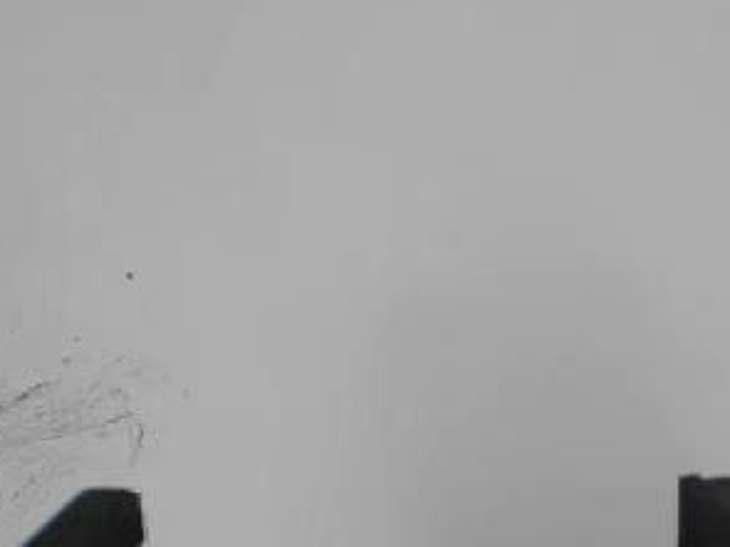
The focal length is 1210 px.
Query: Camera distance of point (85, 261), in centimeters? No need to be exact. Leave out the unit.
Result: 43
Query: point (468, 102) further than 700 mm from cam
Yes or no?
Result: no
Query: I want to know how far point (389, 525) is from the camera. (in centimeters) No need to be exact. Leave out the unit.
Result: 36
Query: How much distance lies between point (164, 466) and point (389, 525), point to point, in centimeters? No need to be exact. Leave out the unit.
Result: 7
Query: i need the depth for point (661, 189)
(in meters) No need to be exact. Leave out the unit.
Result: 0.43
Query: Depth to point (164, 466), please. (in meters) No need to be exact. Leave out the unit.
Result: 0.38
